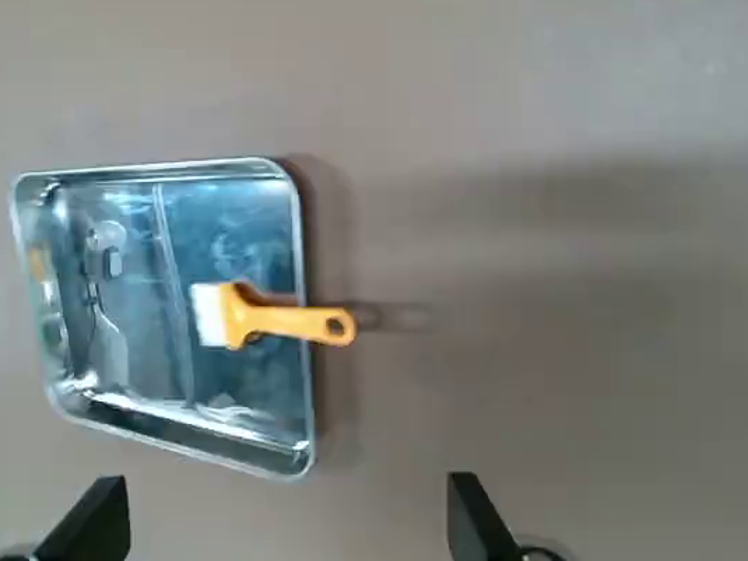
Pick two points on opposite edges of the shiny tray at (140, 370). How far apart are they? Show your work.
Actual size ≈ 20.6 cm
Opposite edges: (152, 163), (171, 448)
Size in the image = √((171 − 152)² + (448 − 163)²) = 286 px
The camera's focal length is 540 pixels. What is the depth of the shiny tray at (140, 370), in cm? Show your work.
Distance from the camera = focal length × actual size ÷ size in the image = 540 × 20.6 ÷ 286 = 38.9 cm
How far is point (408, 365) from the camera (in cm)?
31.4
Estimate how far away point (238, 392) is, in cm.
38.2
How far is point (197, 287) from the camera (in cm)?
37.7
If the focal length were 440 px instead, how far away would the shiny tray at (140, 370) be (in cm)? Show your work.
Distance from the camera = focal length × actual size ÷ size in the image = 440 × 20.6 ÷ 286 = 31.7 cm
